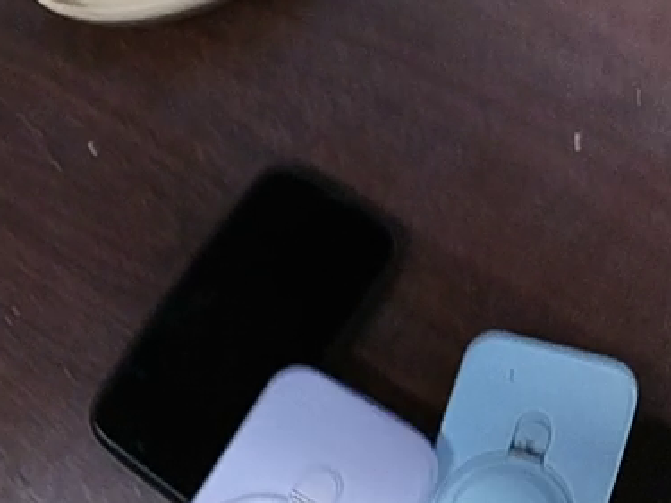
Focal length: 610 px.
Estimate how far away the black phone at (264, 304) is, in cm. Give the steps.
True size ≈ 15.4 cm
Edges: (138, 471), (349, 193)
Apparent size = √((349 − 138)² + (471 − 193)²) = 349 px
Distance from the camera = focal length × true size / apparent size = 610 × 15.4 / 349 = 26.9 cm
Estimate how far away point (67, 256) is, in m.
0.280
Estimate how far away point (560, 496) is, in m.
0.216
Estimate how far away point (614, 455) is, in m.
0.215
